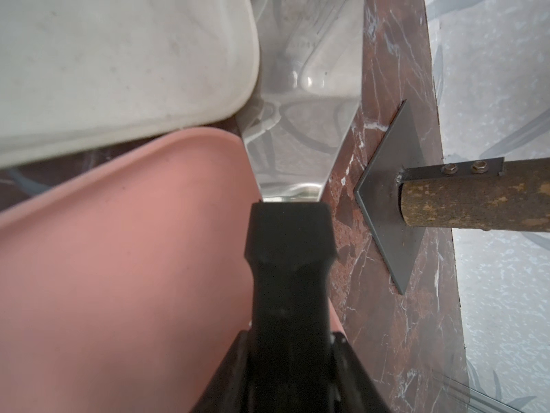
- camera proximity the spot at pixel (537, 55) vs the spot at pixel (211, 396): the spot at pixel (211, 396)
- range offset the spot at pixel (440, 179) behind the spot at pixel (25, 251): 5.1 inches
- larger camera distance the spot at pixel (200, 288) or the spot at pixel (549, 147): the spot at pixel (549, 147)
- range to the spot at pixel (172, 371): 3.8 inches
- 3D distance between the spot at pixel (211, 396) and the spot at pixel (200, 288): 1.8 inches
